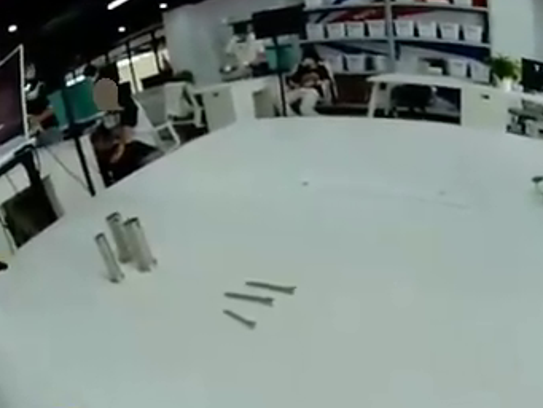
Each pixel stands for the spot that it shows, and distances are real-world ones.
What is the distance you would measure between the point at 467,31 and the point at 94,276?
539.0cm

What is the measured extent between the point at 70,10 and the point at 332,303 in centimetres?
205.9

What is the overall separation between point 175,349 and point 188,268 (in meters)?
0.127

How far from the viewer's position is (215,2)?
5.201 metres

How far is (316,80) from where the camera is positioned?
14.805ft

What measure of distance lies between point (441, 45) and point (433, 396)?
17.525 feet

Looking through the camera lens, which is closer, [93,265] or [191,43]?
[93,265]

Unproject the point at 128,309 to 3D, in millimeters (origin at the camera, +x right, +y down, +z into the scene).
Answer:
(-152, 107, 322)

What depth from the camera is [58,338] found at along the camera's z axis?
0.289m

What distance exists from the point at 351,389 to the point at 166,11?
20.913ft

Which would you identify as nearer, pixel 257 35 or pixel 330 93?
pixel 257 35

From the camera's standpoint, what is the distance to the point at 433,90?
368.0 cm

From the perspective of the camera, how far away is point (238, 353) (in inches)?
9.97

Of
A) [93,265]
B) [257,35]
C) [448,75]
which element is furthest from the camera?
[448,75]

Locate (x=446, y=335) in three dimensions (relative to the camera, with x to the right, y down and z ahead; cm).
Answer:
(14.6, 10.1, 23.7)

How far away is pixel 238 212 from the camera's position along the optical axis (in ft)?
1.639

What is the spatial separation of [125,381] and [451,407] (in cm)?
25.5

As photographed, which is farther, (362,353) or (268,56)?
(268,56)

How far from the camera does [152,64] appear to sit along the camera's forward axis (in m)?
5.262

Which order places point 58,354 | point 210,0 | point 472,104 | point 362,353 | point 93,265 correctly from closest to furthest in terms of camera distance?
point 362,353 < point 58,354 < point 93,265 < point 472,104 < point 210,0

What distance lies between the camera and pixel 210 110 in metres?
3.527

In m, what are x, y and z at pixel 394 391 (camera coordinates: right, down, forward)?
(0.088, 0.126, 0.199)

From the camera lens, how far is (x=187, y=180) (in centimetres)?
67.6
